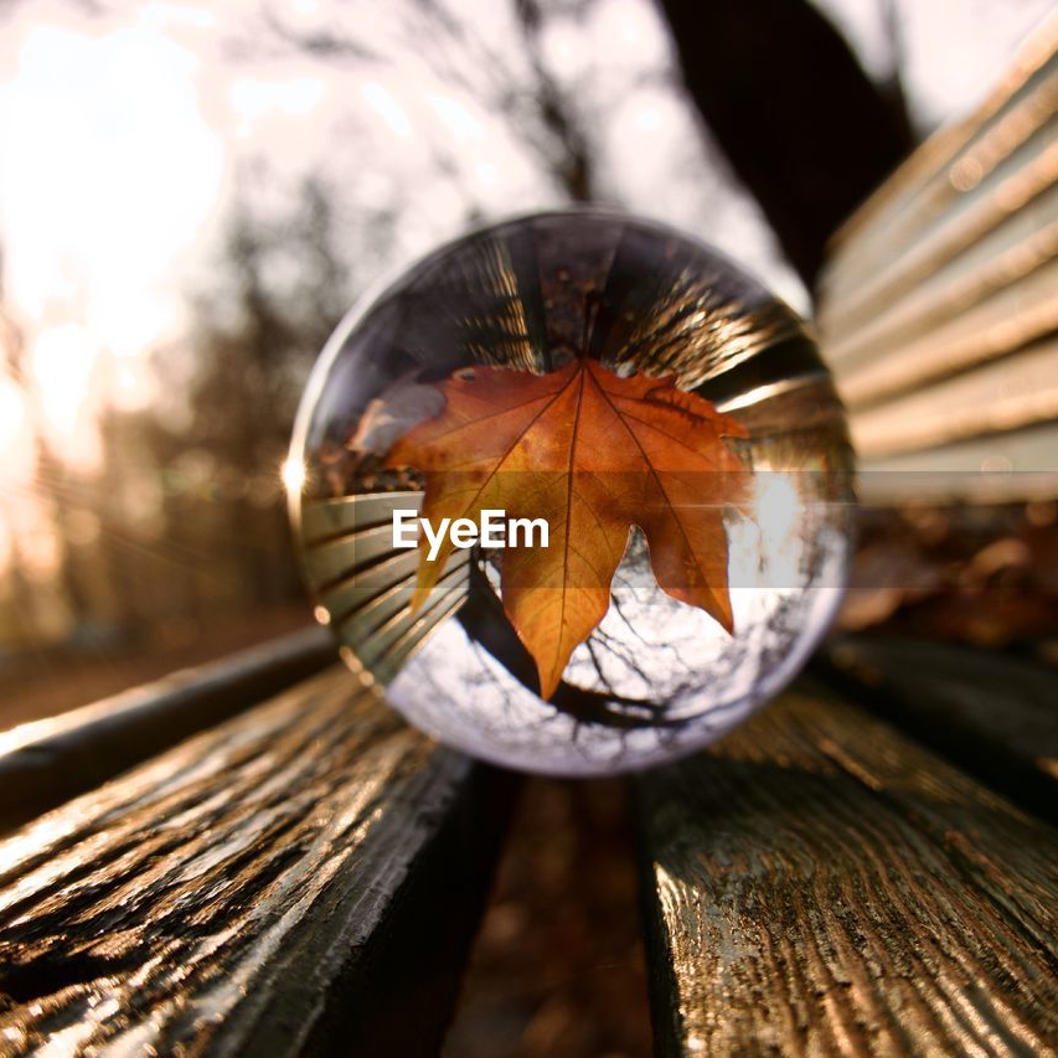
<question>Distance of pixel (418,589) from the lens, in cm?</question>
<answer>12.1 cm</answer>
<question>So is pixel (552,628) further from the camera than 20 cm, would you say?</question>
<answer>no</answer>
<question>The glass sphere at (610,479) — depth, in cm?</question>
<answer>11.5 cm</answer>
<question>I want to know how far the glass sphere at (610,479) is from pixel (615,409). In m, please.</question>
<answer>0.009 m</answer>
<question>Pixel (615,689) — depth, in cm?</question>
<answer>12.1 cm</answer>
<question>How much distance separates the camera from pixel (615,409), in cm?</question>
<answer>11.6 cm</answer>
